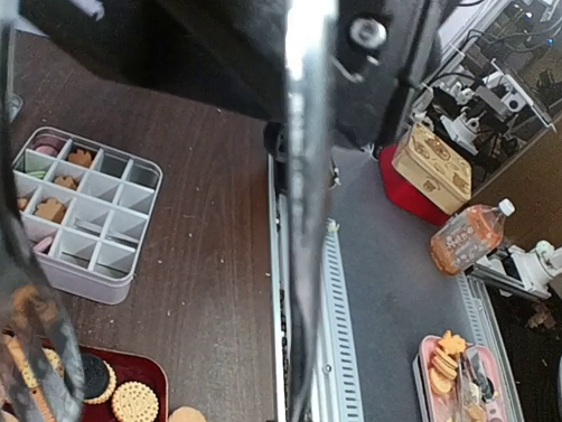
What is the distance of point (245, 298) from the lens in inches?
18.86

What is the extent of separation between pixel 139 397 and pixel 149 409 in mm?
15

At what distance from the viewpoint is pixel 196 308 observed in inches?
17.13

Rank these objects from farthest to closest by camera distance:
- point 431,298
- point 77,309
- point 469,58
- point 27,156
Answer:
point 469,58, point 431,298, point 27,156, point 77,309

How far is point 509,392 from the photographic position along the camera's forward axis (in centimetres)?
61.6

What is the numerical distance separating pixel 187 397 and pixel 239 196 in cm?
32.2

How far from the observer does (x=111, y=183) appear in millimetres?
426

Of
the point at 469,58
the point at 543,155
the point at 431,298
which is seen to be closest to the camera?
the point at 431,298

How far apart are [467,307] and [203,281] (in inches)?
22.40

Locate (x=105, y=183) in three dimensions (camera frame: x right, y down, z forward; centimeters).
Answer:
(-21.2, -3.7, 42.4)

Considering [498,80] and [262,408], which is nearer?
[262,408]

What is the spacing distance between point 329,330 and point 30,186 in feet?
1.409

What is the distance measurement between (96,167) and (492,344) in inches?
31.65

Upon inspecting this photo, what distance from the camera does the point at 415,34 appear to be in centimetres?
7.0

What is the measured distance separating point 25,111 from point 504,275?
1.084m

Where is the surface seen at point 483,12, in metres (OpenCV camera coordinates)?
(0.430, -0.437, 0.662)

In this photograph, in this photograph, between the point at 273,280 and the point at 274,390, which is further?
the point at 273,280

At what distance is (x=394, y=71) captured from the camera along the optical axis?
0.069 meters

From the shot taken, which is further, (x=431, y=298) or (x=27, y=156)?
(x=431, y=298)

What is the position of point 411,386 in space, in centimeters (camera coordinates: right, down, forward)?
(20.2, 26.7, 51.1)

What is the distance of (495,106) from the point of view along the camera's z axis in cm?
82.2

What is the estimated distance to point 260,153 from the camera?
0.689 meters

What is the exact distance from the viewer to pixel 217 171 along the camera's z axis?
603mm
